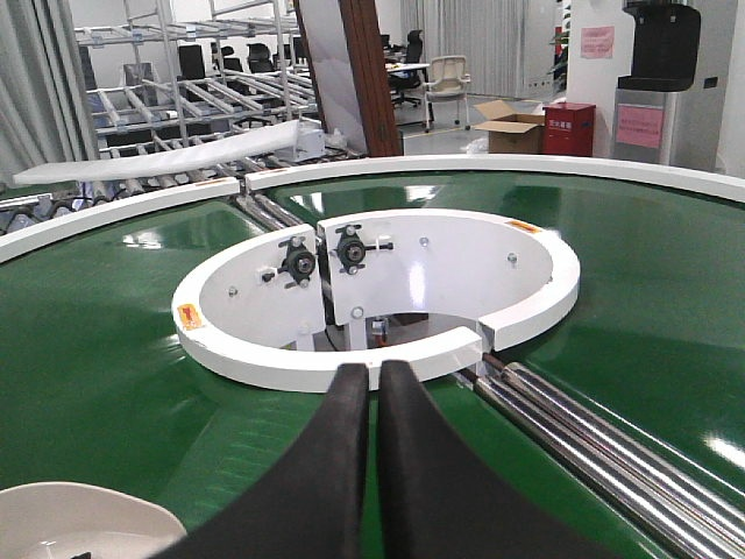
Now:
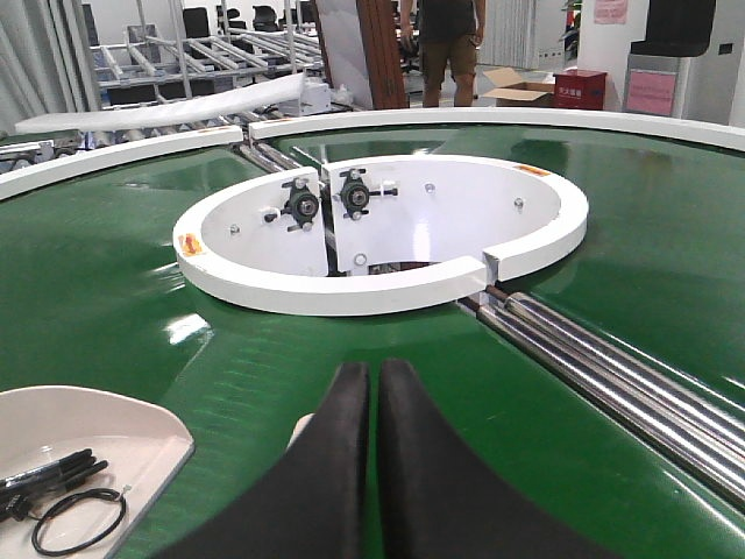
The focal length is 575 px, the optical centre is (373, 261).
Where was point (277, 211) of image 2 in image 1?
[274, 270]
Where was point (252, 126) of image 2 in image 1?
[248, 177]
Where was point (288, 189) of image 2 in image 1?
[284, 247]
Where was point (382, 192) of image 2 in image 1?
[377, 247]
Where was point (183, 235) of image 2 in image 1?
[182, 306]
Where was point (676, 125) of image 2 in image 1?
[664, 172]
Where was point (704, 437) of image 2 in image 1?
[701, 526]
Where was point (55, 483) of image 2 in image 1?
out of view
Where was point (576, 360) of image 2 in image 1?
[572, 439]
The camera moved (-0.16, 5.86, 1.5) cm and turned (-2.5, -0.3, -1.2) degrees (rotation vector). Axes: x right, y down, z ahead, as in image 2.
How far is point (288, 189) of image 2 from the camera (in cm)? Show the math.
Match in image 1: (284, 247)
Lens distortion: small
Corrected for the turn = (284, 247) rotated by (2.5, 0.3, 1.2) degrees = (287, 220)
Shift in y = 220 - 189 = 31 px
Pixels from centre = 220 - 261 = -41 px
Depth = (focal length * move down - pixels from centre * move ahead) / shift = (575 * 5.86 - (-41) * 1.5) / 31 = (3369.5 - (-61.5)) / 31 = 3431 / 31 = 110.7 cm
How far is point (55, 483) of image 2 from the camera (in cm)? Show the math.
Match in image 1: out of view, so can't triangulate
Depth by eye ≈ 43.7 cm
